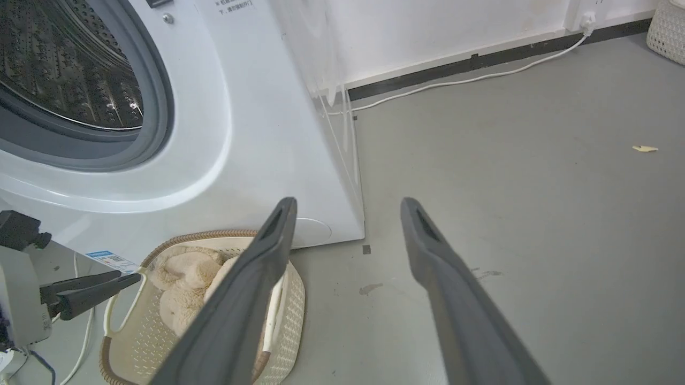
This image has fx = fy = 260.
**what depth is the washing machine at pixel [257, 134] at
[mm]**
334

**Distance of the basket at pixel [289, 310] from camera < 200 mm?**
No.

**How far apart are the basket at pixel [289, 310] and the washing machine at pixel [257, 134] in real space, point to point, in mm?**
274

